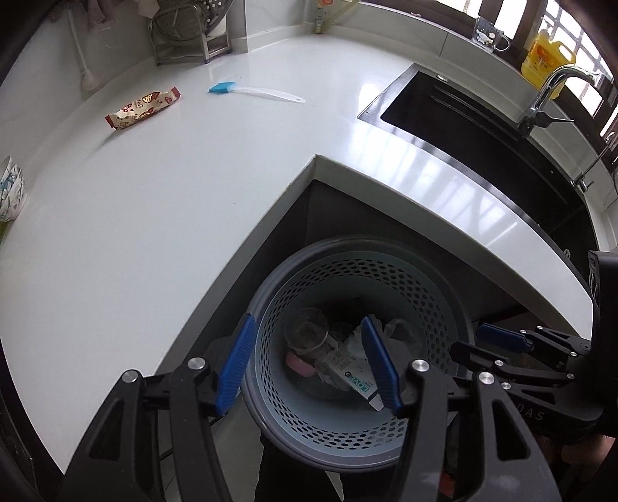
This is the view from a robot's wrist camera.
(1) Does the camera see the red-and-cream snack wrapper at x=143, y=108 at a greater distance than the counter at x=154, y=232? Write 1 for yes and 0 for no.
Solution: 1
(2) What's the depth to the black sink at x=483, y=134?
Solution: Estimated at 0.427 m.
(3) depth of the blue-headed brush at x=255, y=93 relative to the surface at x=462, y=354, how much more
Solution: The gap is 0.129 m.
